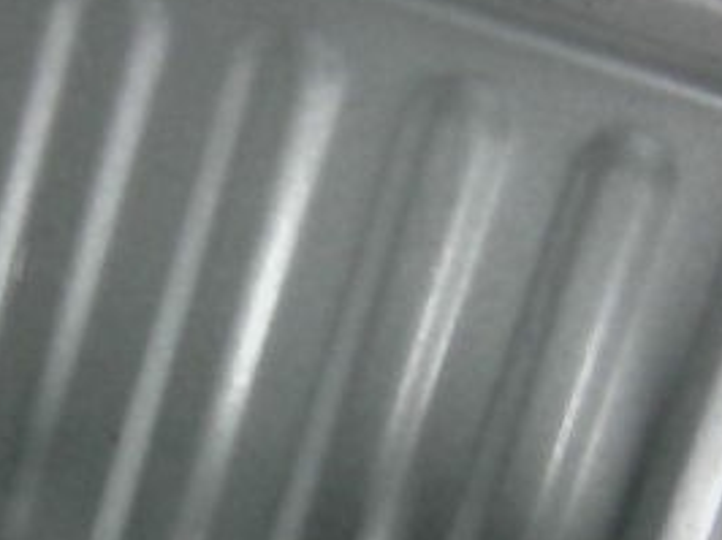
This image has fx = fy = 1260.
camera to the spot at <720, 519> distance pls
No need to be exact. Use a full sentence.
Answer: In this image, the depth of the spot at <720, 519> is roughly 15 centimeters.
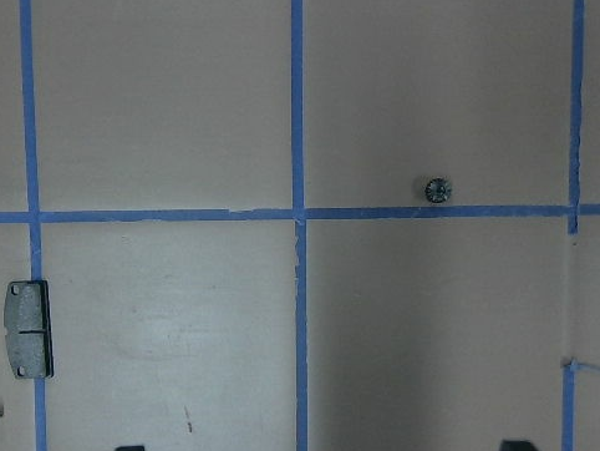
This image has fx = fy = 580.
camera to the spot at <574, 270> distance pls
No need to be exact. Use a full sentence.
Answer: In this image, the depth of the spot at <574, 270> is roughly 53 centimeters.
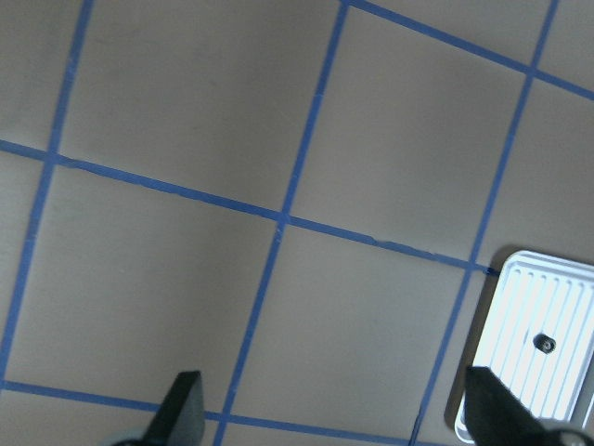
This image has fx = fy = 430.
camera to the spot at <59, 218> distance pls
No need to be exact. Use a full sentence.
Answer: In this image, the depth of the spot at <59, 218> is roughly 43 centimeters.
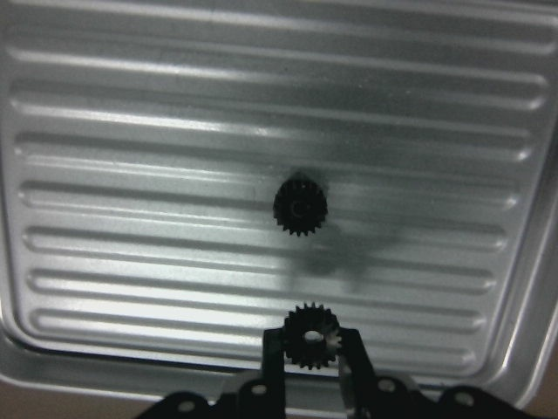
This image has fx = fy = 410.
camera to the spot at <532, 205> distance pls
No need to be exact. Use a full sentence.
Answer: In this image, the depth of the spot at <532, 205> is roughly 17 centimeters.
